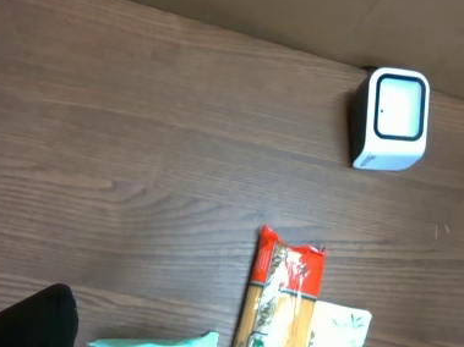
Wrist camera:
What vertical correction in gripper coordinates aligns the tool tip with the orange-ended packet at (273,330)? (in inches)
down by 11.2
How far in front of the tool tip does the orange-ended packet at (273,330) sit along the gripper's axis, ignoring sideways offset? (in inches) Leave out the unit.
9.6
